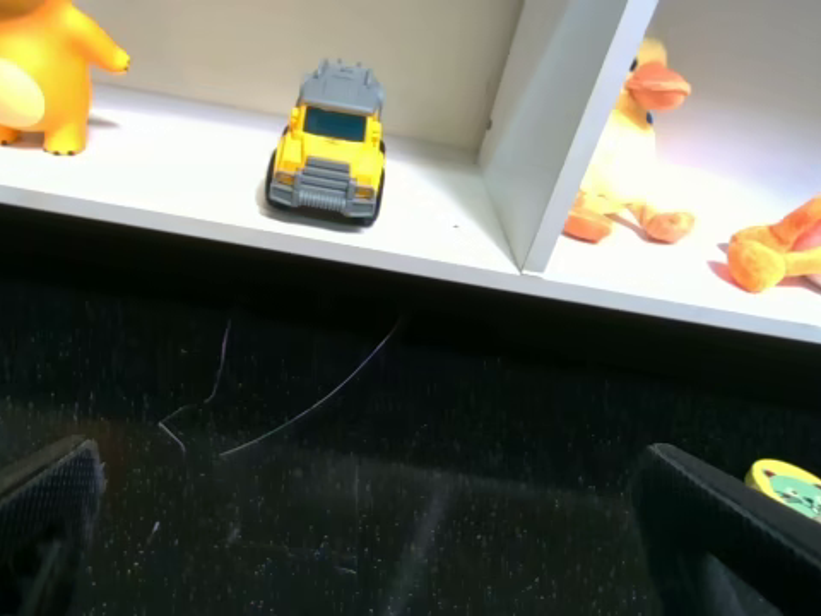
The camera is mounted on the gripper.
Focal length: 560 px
TCP approach offset of the yellow toy truck	21 cm
finger alignment to the yellow toy truck	left: 2 cm; up: 1 cm
